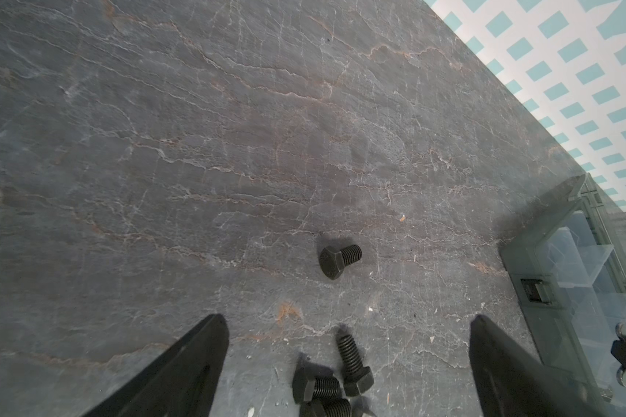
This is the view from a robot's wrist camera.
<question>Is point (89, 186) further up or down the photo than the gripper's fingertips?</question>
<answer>In the photo, point (89, 186) appears further up.</answer>
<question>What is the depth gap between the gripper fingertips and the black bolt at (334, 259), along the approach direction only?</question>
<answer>84 millimeters more.</answer>
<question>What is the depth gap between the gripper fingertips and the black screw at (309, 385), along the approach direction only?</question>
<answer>29 millimeters more.</answer>
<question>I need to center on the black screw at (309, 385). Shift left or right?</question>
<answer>Easy: left.</answer>
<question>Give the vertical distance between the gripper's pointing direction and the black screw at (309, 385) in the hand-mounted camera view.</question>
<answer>Shift 93 millimeters down to line up.</answer>
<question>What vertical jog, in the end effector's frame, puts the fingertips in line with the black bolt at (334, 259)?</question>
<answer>Move the gripper 40 millimeters down.</answer>
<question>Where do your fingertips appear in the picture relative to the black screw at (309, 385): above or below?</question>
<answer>The fingertips appear above the black screw at (309, 385) in the picture.</answer>
